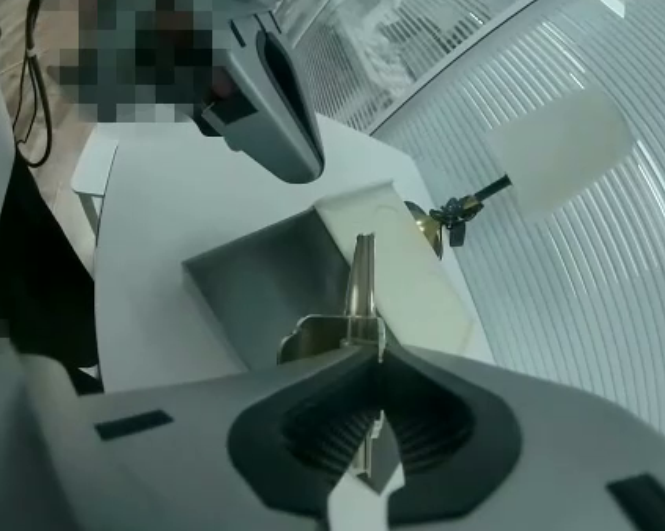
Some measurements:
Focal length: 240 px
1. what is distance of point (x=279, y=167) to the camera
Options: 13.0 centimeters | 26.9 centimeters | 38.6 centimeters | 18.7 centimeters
13.0 centimeters
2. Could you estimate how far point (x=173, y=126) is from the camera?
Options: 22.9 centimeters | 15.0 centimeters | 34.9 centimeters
22.9 centimeters
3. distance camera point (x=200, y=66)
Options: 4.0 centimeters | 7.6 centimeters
7.6 centimeters
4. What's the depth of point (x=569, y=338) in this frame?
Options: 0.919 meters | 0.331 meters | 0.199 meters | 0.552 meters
0.331 meters
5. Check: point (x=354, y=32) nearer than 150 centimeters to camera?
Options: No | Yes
Yes
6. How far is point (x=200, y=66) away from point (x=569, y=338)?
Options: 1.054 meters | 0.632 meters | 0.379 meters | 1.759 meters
0.632 meters
